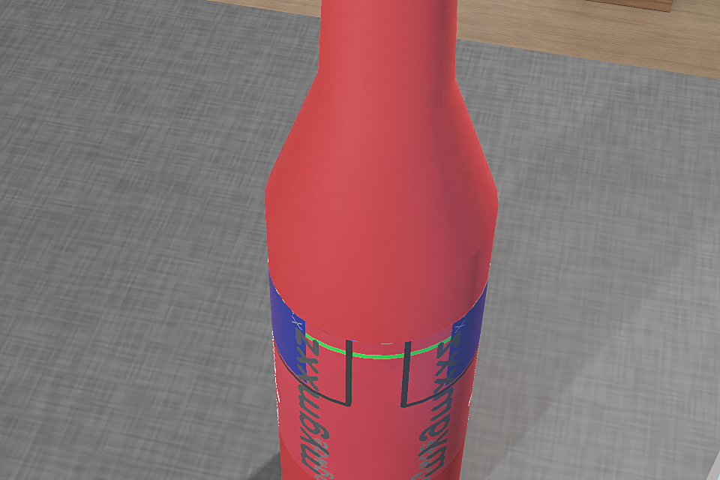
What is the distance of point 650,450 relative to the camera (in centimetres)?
42.5

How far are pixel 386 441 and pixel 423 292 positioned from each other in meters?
0.06

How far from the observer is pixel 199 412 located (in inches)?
17.03

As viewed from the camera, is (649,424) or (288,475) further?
(649,424)

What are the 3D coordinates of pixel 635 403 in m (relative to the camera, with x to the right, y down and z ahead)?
(0.099, 0.059, 0.438)

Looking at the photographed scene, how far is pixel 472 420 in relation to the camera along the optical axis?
0.43m

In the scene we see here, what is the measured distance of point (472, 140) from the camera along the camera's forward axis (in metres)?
0.29

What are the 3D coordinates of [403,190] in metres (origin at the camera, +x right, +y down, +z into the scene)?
(0.010, -0.012, 0.281)

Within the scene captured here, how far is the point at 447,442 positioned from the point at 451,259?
0.280ft

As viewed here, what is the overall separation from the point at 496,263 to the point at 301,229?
0.20 meters

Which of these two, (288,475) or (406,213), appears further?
(288,475)

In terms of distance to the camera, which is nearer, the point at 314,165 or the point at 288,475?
the point at 314,165

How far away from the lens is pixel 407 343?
0.31 metres

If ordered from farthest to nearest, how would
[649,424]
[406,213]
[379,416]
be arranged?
[649,424]
[379,416]
[406,213]

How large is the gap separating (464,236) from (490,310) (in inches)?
6.85

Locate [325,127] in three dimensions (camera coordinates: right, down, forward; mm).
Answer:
(-8, -26, 280)

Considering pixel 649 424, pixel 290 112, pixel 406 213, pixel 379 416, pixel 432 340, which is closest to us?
pixel 406 213

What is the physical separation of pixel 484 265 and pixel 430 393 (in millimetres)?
43

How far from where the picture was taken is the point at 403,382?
324mm

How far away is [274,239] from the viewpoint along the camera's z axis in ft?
1.00

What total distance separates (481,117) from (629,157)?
6.7 centimetres

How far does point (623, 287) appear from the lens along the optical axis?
18.67 inches

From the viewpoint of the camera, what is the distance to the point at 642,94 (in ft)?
1.81
